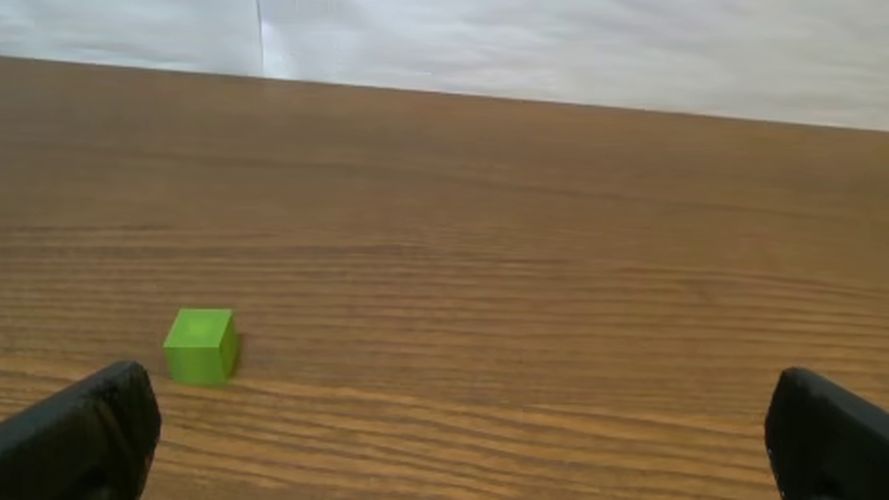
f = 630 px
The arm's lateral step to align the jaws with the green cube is 13 cm left.
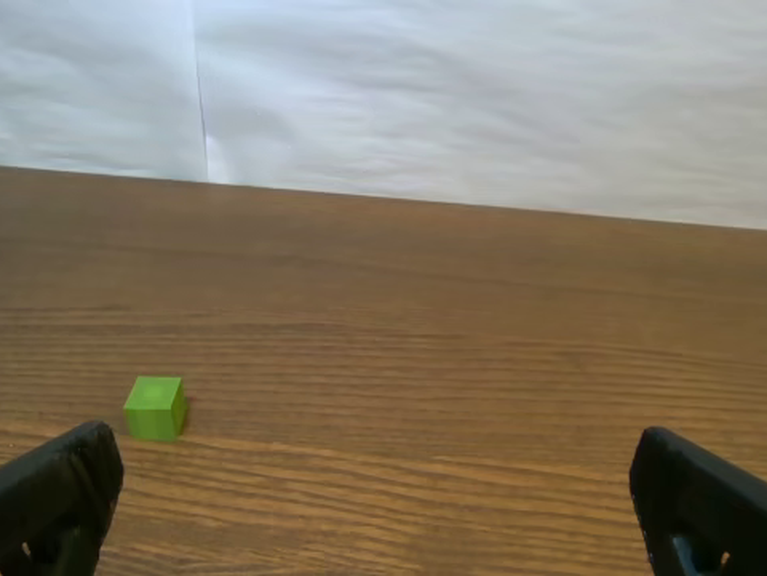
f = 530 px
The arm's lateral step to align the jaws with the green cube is 13 cm left.
